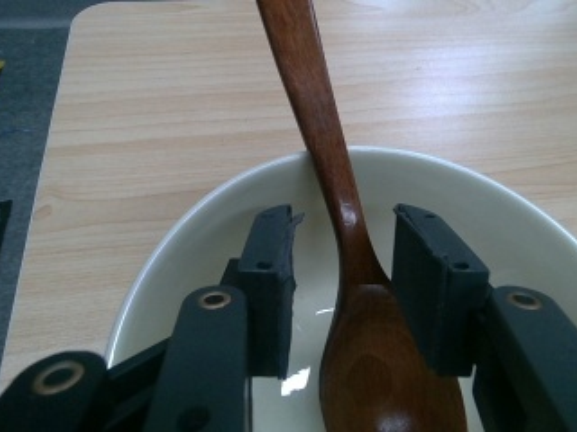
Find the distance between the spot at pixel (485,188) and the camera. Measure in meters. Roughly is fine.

0.11 meters

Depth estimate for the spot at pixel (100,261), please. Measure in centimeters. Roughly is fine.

16 centimeters

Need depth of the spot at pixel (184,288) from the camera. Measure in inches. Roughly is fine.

4 inches

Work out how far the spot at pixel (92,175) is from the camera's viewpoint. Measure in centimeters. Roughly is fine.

19 centimeters

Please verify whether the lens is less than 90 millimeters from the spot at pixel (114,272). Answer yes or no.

no

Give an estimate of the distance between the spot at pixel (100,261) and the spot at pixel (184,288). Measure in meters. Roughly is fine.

0.08 meters

